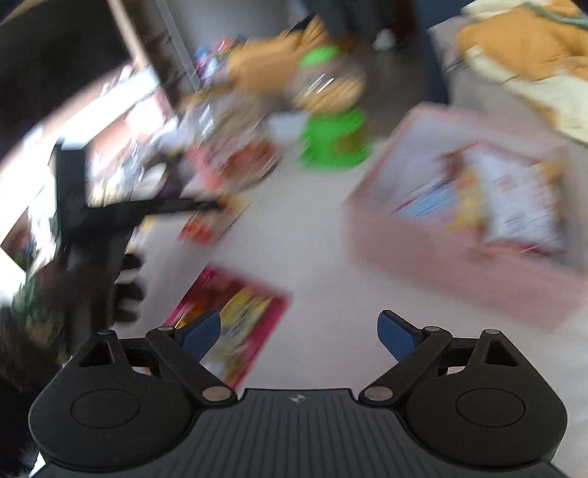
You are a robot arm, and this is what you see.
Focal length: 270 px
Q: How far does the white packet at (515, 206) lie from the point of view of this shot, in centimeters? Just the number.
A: 15.8
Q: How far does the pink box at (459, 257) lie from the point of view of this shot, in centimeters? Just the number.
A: 15.1
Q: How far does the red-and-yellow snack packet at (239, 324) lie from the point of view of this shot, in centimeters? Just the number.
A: 22.0
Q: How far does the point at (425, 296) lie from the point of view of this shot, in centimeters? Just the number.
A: 19.4
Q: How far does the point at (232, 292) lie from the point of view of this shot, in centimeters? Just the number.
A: 24.4
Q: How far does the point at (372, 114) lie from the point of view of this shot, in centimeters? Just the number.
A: 151.1
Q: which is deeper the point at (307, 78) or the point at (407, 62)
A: point at (407, 62)
